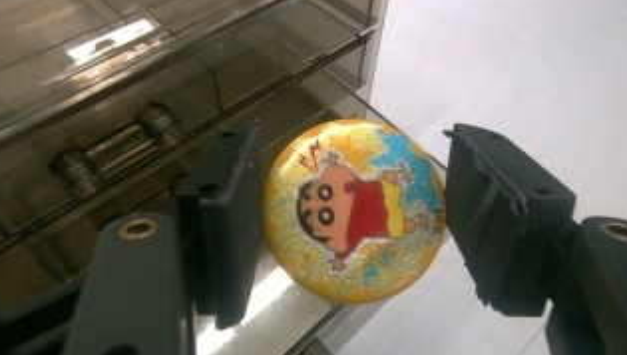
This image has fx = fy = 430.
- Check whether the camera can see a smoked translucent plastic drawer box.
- yes
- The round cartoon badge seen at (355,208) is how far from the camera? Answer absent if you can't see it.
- 10.2 centimeters
